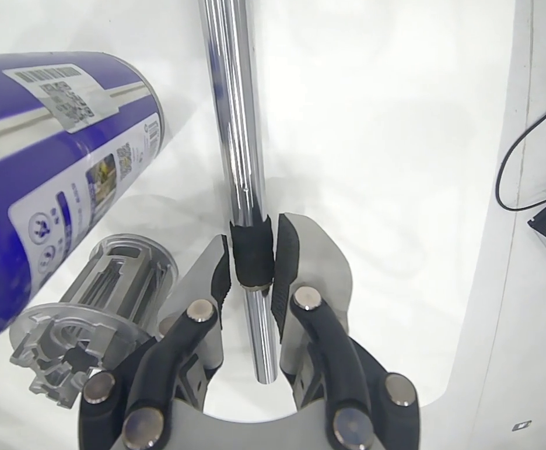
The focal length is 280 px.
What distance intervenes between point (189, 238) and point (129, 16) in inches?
3.61

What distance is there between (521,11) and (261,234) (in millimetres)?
859

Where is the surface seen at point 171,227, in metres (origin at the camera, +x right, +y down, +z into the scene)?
(-0.050, 0.003, 0.133)

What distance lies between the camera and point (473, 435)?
1.403m

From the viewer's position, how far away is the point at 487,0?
92 mm

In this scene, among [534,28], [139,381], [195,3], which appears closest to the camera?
[139,381]

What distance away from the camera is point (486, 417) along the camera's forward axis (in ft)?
4.381

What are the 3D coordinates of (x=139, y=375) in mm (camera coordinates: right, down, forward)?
(-32, 36, 65)

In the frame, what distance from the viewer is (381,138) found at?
11.6cm

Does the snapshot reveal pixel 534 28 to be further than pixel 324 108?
Yes

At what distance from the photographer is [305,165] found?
120 mm

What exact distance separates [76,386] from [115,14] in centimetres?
13.5

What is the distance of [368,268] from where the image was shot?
5.96 inches

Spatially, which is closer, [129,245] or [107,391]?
[107,391]

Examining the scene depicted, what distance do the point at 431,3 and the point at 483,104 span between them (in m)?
0.044

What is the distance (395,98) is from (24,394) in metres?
0.338

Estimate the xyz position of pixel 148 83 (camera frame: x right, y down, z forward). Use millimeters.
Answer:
(-45, -50, 98)

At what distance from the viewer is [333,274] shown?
9.2 cm

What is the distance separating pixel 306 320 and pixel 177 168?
80mm

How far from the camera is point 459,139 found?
4.62 inches

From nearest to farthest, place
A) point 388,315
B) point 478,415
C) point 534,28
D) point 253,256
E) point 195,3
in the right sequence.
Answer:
point 195,3
point 253,256
point 388,315
point 534,28
point 478,415

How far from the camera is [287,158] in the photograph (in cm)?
11.8

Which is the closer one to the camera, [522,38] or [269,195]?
[269,195]
